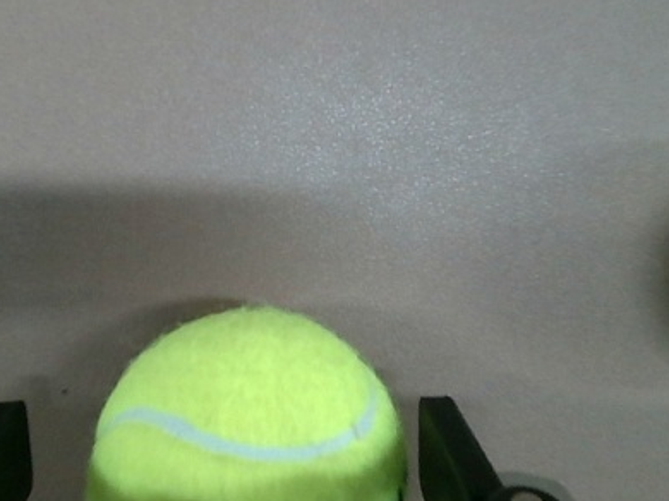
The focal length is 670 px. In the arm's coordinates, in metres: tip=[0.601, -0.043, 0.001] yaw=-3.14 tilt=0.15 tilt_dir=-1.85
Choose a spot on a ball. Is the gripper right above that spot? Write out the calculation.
Ball: at (251, 445)
Going straight down, the gripper lands at: (226, 421)
Error right in the image: about 0.005 m
Error up in the image: about 0.012 m (measured in the arm's xy plane; from this camera angle, the point appears below the landing spot)
Image right, in the arm's axes = (cos(yaw), sin(yaw)) = (cos(-3.14), sin(-3.14)) = (-1.000, -0.002)
Image up, in the arm's axes = (-sin(yaw), cos(yaw)) = (0.002, -1.000)
Move = error right * image right + error up * image up = 0.005 * (-1.000, -0.002) + 0.012 * (0.002, -1.000) = (-0.005, -0.012) m
New position = tip + move = (0.601, -0.043) + (-0.005, -0.012) = (0.596, -0.055) m
Distance to move = sqrt((-0.005)^2 + (-0.012)^2) = 0.013 m
Lined up (within 0.02 m)? 0.013 < 0.02, so yes
